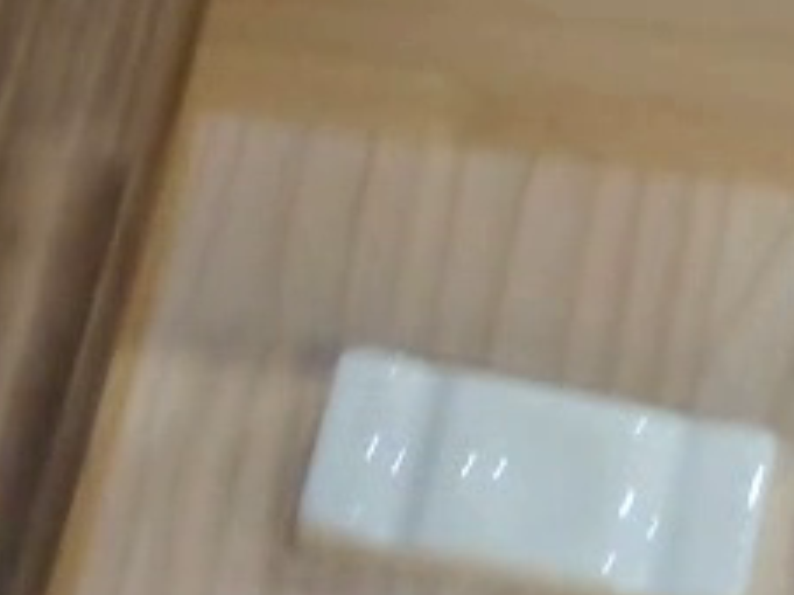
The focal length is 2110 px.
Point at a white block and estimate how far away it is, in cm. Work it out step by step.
Location: (473, 470)
Opposite edges: (320, 440), (758, 532)
Span in the image = sqrt((758 - 320)**2 + (532 - 440)**2) = 448 px
Actual span ~ 10.2 cm
Depth = focal length * actual span / span in the image = 2110 * 10.2 / 448 = 48.0 cm
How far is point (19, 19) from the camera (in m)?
0.41
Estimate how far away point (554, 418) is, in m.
0.48
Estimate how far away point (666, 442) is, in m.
0.48
